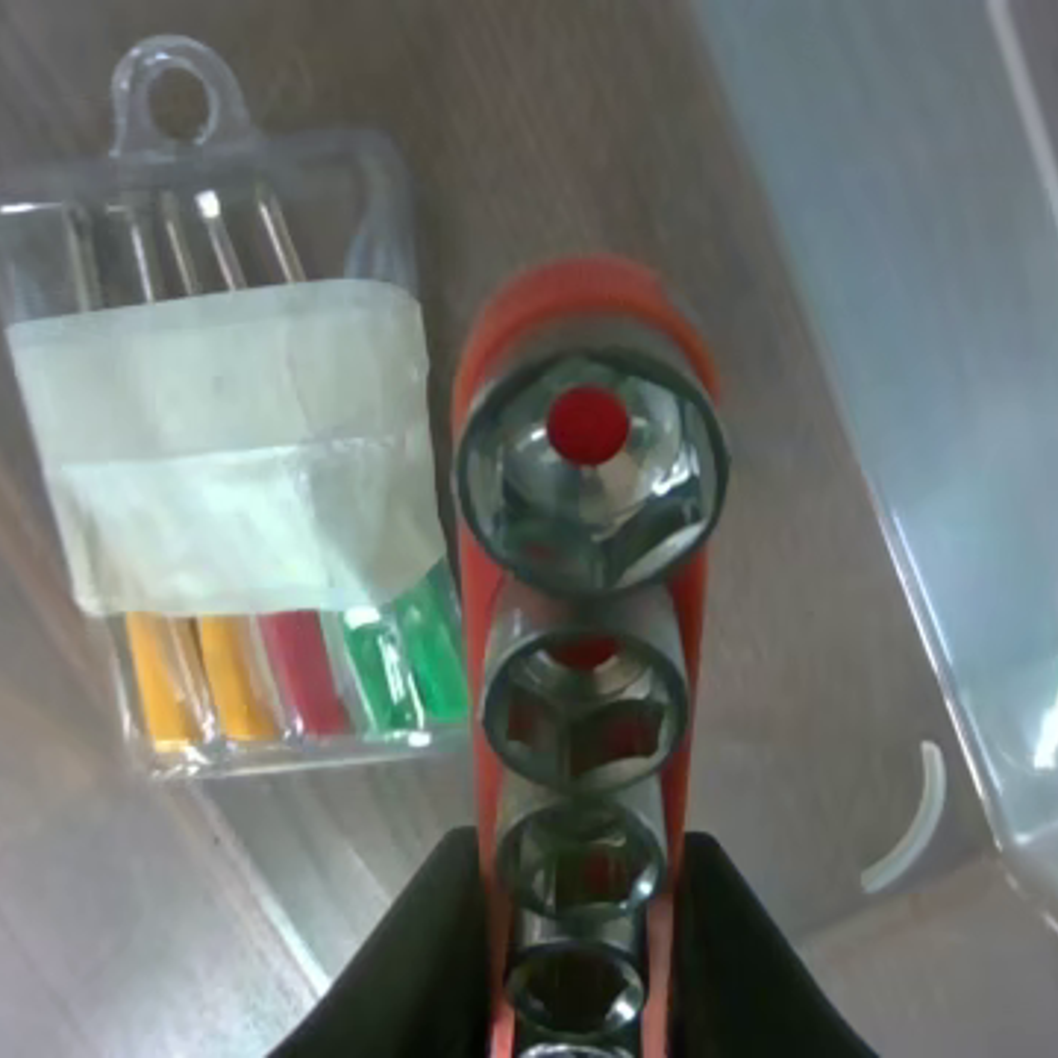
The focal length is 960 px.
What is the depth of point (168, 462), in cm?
15.2
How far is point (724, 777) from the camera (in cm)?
21.7
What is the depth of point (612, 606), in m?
0.069
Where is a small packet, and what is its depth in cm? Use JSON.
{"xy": [198, 263], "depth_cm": 18.4}
